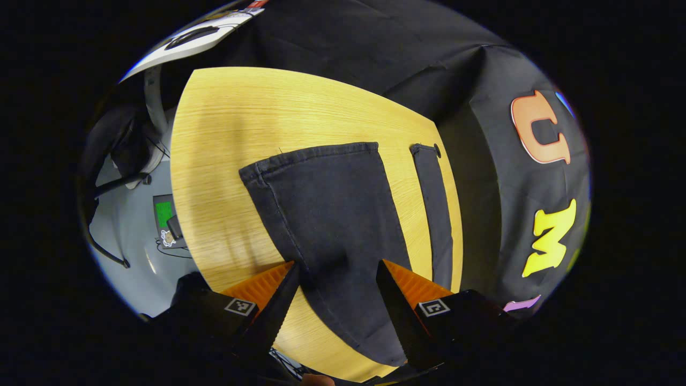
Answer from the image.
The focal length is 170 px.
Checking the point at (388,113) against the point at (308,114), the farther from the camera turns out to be the point at (388,113).
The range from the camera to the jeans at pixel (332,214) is 15.5 cm.
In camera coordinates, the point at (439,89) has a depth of 46.0 cm.
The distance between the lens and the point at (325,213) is 15.0 cm.
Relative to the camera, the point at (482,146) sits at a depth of 41.1 cm.
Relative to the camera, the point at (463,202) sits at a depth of 53.9 cm.
